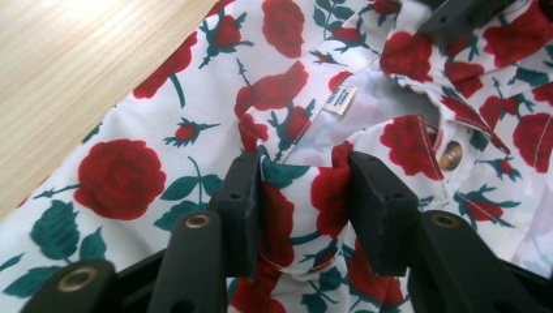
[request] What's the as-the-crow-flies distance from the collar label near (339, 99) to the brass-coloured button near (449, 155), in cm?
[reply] ~5.9cm
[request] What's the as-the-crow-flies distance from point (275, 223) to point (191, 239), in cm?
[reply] ~3.3cm
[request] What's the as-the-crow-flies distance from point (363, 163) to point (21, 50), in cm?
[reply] ~19.2cm
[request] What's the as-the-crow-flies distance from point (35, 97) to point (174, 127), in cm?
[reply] ~8.4cm
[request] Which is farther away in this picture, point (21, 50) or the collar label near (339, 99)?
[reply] point (21, 50)
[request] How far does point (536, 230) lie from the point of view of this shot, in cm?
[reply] ~13.4cm
